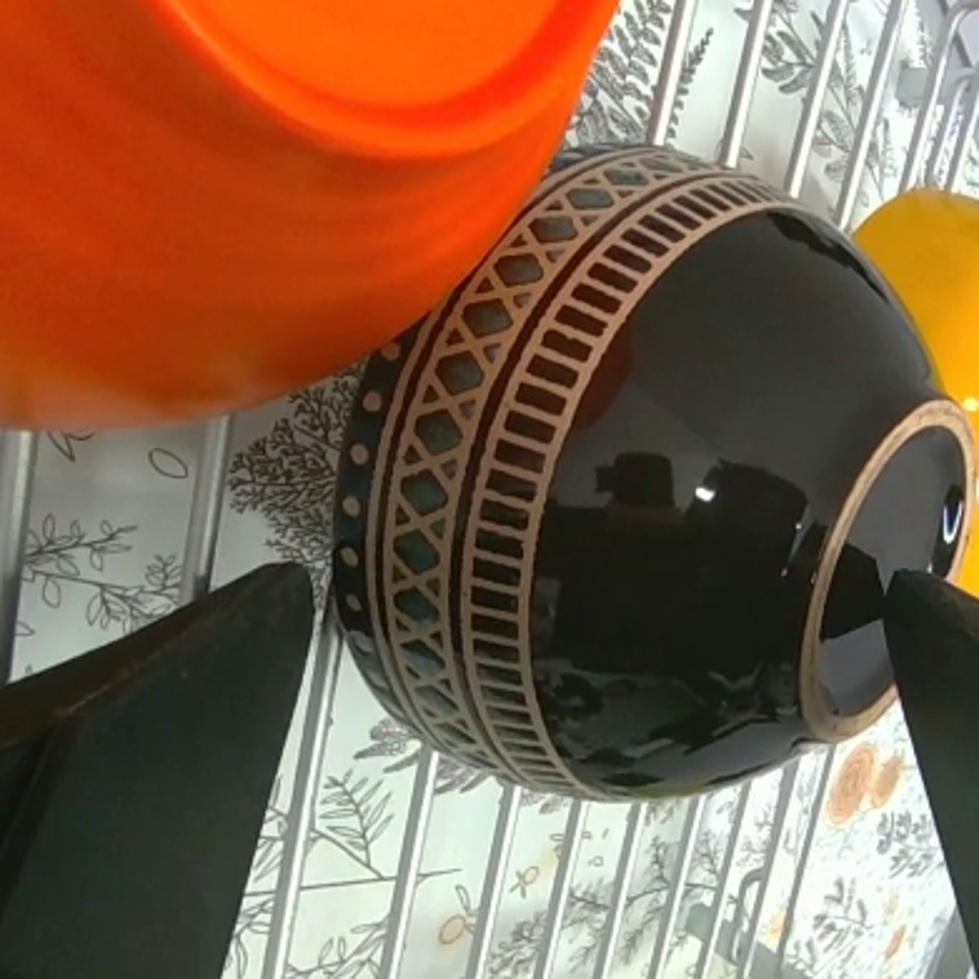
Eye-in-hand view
Prompt: Which side border of the image, left or right, has more space between it and the black patterned bowl at column 642, row 476?
Response: Left.

Prompt: To tow the larger orange bowl at column 176, row 128 further from the centre of the photo, which side of it should the rope be tied to, left or right?
Response: Left.

